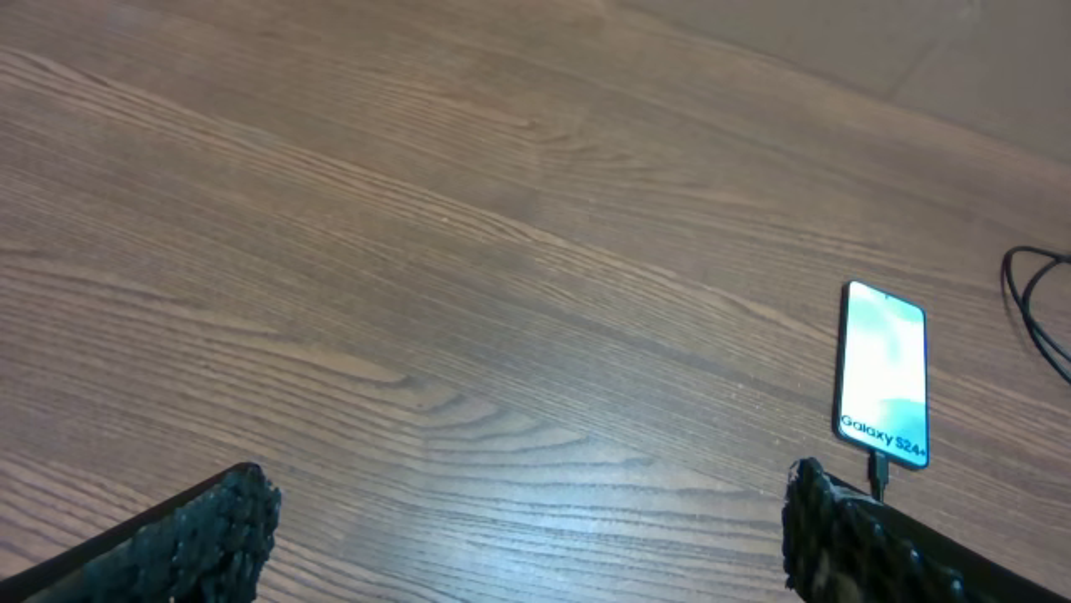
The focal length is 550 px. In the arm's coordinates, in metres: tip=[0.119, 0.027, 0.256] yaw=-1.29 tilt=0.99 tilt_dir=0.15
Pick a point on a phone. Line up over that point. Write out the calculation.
Phone: pixel (882, 401)
Where the gripper would land: (437, 579)
Gap right in the picture ≈ 0.342 m
Gap up in the picture ≈ 0.136 m
Picture right, in the arm's axes = (cos(yaw), sin(yaw)) = (cos(-1.29), sin(-1.29)) = (0.277, -0.961)
Picture up, in the arm's axes = (-sin(yaw), cos(yaw)) = (0.961, 0.277)
Move = gap right * picture right + gap up * picture up = 0.342 * (0.277, -0.961) + 0.136 * (0.961, 0.277) = (0.225, -0.291) m
Goal = tip + move = (0.119, 0.027) + (0.225, -0.291) = (0.344, -0.264) m
Distance to move = sqrt(0.225^2 + (-0.291)^2) = 0.368 m
Lined up to begin with (within 0.02 m)? 0.368 >= 0.02, so no
